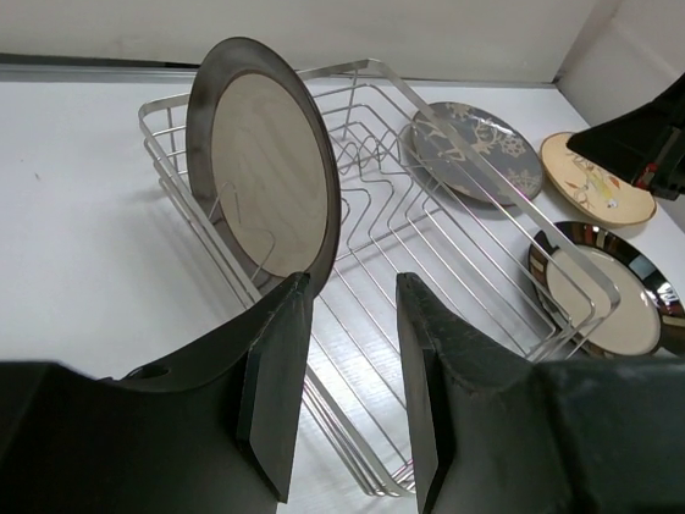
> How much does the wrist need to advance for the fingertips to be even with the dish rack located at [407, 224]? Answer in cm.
It's 29.0 cm.
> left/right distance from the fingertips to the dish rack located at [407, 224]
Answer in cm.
5.1 cm right, more or less.
